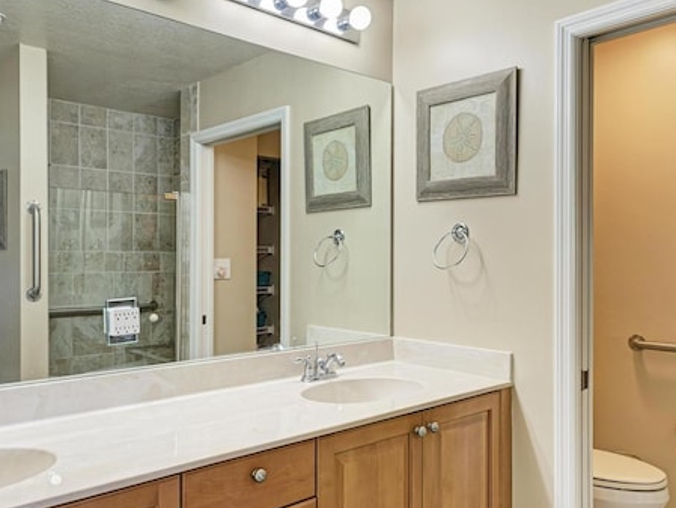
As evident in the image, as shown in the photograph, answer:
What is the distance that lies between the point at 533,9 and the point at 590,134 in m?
0.46

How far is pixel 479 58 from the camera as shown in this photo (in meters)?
2.07

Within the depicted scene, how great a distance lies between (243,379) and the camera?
6.23 feet

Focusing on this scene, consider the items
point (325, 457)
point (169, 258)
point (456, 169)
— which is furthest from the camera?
point (456, 169)

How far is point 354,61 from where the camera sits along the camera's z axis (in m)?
2.25

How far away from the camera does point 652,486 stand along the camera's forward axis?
216 cm

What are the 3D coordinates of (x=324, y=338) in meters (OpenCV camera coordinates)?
(-0.06, 0.33, 2.23)

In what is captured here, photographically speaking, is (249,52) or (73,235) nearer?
(73,235)

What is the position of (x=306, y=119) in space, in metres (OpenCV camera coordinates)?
(-0.12, -0.52, 2.19)

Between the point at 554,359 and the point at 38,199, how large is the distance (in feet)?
5.41

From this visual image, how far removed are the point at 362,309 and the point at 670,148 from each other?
1588mm

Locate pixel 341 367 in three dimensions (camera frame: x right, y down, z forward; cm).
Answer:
(1, 42, 211)

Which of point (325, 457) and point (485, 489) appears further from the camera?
point (485, 489)

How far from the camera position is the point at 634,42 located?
2697mm

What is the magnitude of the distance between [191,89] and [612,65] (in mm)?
2058

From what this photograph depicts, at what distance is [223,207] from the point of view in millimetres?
1968

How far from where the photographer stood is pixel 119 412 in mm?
1556

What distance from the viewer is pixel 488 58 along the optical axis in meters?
2.05

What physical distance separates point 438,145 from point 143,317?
126cm

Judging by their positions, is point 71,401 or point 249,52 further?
point 249,52

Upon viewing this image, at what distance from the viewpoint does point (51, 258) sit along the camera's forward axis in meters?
1.55

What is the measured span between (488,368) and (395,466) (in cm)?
59

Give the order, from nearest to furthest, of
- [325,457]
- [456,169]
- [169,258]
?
[325,457], [169,258], [456,169]
